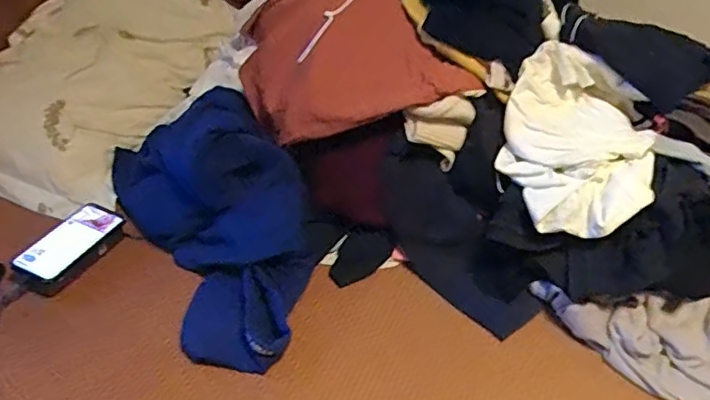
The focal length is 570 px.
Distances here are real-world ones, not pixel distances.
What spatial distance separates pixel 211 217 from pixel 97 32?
1.986 feet

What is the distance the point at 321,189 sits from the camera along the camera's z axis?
3.147ft

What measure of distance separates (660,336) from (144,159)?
0.880 m

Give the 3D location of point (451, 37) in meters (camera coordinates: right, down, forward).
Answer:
(0.155, -0.261, 0.921)

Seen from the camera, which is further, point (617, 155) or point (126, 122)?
point (126, 122)

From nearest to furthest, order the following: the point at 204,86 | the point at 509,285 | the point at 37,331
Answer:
the point at 37,331
the point at 509,285
the point at 204,86

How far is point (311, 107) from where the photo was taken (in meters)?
0.963

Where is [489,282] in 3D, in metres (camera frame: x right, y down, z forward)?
(0.216, 0.132, 0.921)

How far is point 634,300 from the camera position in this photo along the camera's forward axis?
866 mm

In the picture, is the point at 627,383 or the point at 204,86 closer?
the point at 627,383

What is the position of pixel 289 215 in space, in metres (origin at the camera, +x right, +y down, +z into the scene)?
(-0.108, 0.026, 0.947)

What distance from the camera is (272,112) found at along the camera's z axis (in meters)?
1.007

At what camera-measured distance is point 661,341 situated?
0.836 meters

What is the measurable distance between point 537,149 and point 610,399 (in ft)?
1.223

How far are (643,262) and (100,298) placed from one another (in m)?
0.786

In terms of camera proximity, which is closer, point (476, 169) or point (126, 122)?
point (476, 169)

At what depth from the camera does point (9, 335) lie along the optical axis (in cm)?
79.1

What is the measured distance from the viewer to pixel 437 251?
94.3 centimetres

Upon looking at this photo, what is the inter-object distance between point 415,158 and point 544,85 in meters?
0.245

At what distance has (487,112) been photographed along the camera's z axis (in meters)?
0.908

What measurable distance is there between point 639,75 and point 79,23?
3.658ft

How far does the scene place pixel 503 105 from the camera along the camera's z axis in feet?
3.022

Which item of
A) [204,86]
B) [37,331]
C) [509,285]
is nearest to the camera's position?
[37,331]
